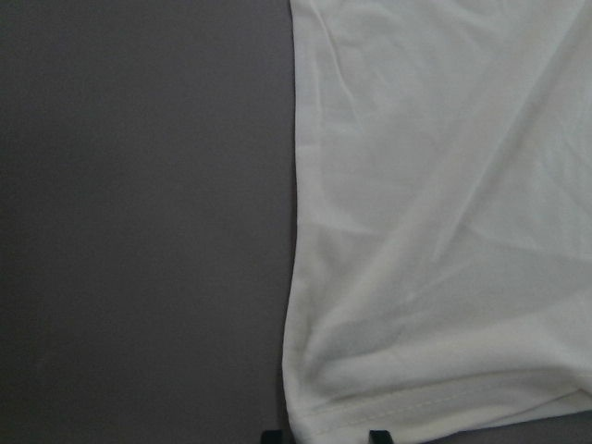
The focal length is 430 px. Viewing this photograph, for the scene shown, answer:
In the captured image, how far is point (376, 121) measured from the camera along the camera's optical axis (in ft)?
0.580

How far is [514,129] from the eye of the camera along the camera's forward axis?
183mm

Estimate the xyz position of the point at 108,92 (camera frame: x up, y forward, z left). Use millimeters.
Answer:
(51, 166, 73)

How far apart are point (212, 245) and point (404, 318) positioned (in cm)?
8.0

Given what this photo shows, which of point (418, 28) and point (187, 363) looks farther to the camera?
point (418, 28)

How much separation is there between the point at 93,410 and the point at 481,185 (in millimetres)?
173

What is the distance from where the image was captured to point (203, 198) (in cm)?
16.6

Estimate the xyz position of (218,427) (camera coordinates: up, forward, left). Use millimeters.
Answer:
(-75, 158, 29)

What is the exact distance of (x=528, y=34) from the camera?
0.614 feet

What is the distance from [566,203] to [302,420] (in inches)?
5.58

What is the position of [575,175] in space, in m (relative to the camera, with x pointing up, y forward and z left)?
(0.021, 0.185, -0.121)

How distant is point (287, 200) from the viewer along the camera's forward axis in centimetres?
17.0

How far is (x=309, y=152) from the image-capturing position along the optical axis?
0.171m

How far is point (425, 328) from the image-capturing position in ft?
0.552

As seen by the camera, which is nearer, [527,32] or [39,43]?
[39,43]

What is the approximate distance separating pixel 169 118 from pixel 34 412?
0.117m

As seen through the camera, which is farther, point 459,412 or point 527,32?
point 527,32

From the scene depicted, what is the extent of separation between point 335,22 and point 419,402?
0.156m

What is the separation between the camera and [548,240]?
0.595ft

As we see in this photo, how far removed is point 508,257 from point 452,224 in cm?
2.8

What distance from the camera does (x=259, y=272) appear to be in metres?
0.166
